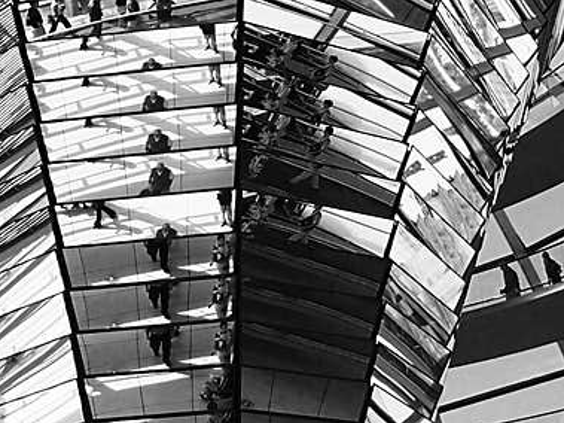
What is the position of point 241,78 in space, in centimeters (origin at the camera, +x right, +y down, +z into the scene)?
(-42, -140, 1476)

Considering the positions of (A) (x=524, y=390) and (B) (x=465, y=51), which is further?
(A) (x=524, y=390)

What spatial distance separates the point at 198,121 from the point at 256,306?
2.12 meters

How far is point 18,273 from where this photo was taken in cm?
1573

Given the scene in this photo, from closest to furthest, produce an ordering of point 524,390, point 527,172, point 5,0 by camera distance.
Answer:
point 5,0
point 527,172
point 524,390

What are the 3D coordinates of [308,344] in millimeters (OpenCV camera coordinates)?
(288, 1461, 15620)

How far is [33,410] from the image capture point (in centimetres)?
1575

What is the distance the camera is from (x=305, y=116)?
15.3 m

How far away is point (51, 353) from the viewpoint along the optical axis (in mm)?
15482

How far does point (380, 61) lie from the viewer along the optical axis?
595 inches

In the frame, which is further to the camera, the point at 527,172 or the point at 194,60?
the point at 527,172

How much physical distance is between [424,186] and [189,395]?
3587 millimetres

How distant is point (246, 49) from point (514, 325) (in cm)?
1051

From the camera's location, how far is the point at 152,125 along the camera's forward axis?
15.1 meters

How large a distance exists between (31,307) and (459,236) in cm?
514

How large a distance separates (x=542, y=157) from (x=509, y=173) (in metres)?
0.83

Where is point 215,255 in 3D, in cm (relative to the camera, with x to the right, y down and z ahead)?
(-72, 47, 1506)

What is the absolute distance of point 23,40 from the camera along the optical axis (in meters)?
14.5

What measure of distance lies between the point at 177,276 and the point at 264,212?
1.16 metres

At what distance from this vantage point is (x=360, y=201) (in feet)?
51.0

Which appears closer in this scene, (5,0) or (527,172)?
(5,0)

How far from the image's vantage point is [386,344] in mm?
16343

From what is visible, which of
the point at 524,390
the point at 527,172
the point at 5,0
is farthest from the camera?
the point at 524,390
